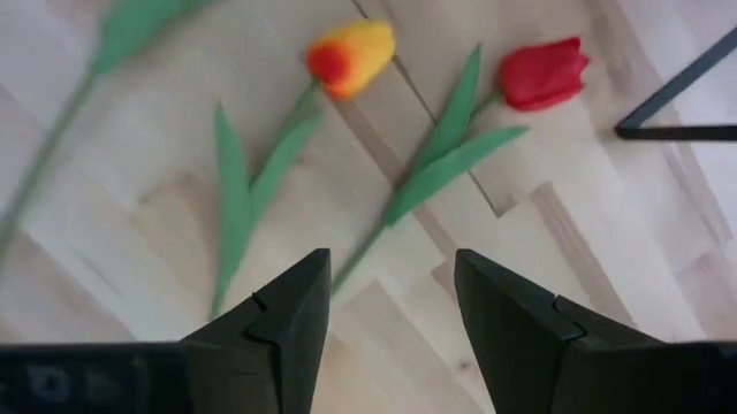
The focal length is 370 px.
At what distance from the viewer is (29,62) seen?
19.1 cm

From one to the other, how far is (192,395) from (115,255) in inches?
8.90

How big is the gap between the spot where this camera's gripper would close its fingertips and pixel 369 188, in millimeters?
136

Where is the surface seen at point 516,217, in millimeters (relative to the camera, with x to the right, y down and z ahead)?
(107, 10, 265)

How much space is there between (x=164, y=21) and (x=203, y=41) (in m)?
0.020

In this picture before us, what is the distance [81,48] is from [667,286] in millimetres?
435

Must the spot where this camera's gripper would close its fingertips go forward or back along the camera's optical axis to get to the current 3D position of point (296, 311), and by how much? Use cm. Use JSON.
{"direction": "back", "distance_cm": 4.0}

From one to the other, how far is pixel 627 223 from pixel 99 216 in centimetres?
35.8

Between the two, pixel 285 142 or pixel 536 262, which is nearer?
pixel 285 142

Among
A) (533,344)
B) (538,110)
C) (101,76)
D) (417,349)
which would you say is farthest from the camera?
(417,349)

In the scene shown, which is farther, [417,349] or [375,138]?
[417,349]

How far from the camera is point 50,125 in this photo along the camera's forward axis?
19.8 cm

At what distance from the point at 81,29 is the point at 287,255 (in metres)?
0.166

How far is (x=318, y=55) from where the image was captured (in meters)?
0.199

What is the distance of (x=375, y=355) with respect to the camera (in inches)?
10.59

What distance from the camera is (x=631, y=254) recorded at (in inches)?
11.36

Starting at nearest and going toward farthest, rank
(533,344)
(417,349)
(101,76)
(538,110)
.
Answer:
(533,344) → (101,76) → (538,110) → (417,349)

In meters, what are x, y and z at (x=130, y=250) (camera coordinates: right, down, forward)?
(-0.141, 0.028, 0.221)

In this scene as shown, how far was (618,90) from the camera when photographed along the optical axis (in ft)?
0.841

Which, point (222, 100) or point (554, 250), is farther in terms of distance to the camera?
point (554, 250)

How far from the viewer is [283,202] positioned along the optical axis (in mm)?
236

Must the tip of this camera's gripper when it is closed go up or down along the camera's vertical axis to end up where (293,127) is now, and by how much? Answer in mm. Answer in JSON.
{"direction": "up", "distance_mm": 64}

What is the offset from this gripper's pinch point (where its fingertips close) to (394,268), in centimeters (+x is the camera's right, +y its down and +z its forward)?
(0.9, 2.6, 14.8)

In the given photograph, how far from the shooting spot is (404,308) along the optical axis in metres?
0.265

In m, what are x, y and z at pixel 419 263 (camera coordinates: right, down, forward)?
(0.037, 0.042, 0.260)

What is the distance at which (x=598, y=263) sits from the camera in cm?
28.5

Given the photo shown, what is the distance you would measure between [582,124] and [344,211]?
17.5 cm
